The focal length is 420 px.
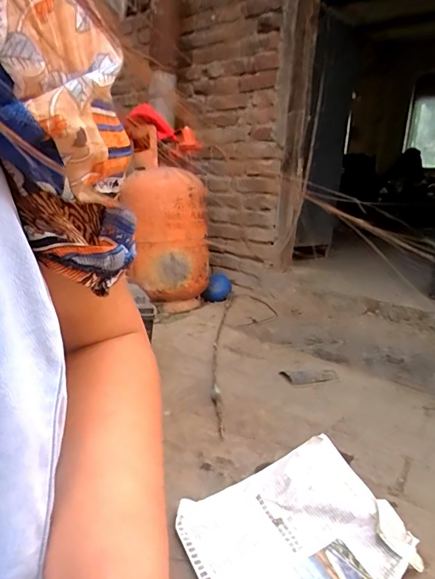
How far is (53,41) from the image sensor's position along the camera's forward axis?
0.17 metres

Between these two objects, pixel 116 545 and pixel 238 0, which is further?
pixel 238 0

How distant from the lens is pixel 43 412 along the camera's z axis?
20.1 centimetres

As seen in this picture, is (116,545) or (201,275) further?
(201,275)

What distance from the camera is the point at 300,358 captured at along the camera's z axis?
3.939 feet

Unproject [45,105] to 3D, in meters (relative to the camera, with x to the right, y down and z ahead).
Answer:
(-0.066, -0.071, 0.162)

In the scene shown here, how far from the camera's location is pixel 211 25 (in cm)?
181.1

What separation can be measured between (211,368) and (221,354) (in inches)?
6.47

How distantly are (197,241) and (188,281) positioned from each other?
5.74 inches

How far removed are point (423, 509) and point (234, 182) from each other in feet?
4.50

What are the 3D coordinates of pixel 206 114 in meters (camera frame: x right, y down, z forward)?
(-0.047, -0.762, 1.838)

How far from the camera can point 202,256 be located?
1.52 meters

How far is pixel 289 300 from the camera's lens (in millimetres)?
1643

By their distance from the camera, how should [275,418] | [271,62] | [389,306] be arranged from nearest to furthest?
[275,418], [389,306], [271,62]

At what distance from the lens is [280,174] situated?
1741 millimetres

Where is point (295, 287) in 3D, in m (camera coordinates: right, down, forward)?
(0.312, -0.009, 1.688)

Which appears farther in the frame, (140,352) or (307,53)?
(307,53)

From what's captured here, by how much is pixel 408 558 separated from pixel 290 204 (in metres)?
1.44

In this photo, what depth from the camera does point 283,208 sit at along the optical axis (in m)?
1.75

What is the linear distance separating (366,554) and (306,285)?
1298 mm

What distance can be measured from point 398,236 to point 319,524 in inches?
57.12

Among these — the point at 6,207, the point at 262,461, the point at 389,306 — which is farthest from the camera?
the point at 389,306

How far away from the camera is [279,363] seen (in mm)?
1135
